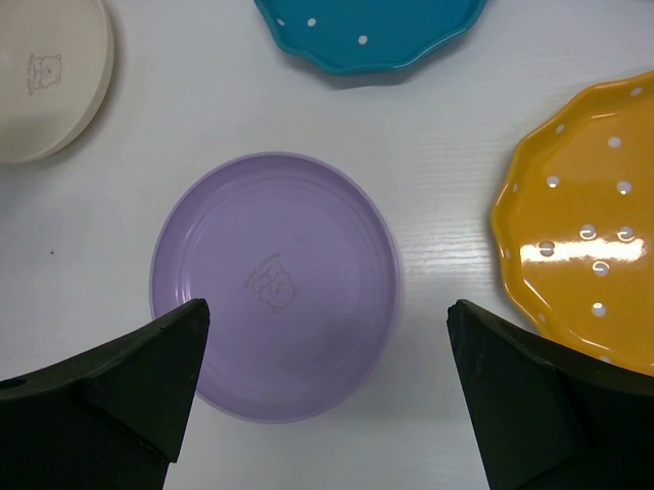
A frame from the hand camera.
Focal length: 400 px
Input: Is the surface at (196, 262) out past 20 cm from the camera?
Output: yep
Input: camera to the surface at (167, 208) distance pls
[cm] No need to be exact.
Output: ~35 cm
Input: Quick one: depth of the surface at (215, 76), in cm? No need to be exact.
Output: ~35 cm
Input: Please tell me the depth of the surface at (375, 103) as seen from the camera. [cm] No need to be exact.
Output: ~31 cm
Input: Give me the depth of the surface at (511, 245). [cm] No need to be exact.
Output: ~26 cm
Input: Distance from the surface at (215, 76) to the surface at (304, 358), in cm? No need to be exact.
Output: ~25 cm
